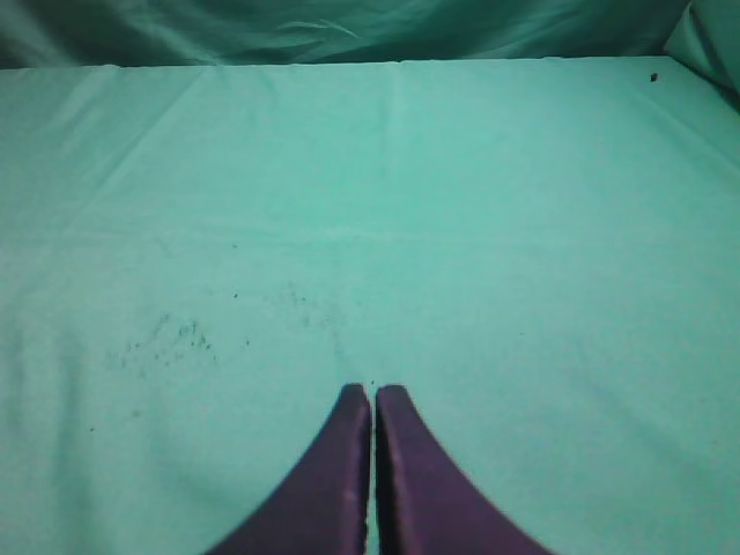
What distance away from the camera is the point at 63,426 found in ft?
0.940

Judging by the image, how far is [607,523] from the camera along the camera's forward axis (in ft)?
0.769

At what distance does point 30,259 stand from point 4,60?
50.5cm

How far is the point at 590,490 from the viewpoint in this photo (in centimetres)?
24.6

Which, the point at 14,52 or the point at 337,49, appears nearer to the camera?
the point at 337,49

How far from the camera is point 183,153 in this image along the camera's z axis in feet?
1.712

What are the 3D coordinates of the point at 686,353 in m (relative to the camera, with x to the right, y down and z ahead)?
(0.166, 0.051, 0.303)

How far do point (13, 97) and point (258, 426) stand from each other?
0.588m

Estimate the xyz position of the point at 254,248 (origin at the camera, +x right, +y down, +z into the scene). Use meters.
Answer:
(-0.083, -0.006, 0.399)

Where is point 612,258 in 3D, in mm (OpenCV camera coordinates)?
(155, 1, 368)

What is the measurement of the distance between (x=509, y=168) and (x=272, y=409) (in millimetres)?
284

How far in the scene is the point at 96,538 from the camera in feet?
0.786

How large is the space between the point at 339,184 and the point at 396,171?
0.049 m

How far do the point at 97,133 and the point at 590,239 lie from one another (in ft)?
1.539

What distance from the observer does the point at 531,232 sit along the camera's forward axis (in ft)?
1.297

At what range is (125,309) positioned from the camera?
13.99 inches

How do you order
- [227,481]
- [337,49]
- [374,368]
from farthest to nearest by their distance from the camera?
[337,49] → [374,368] → [227,481]

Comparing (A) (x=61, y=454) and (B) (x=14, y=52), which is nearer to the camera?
(A) (x=61, y=454)

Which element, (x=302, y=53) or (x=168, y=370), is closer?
(x=168, y=370)

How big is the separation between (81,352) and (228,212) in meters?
0.152

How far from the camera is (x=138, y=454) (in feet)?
0.890

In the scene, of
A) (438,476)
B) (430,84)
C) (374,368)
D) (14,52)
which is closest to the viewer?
(438,476)

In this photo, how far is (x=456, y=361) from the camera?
1.007ft
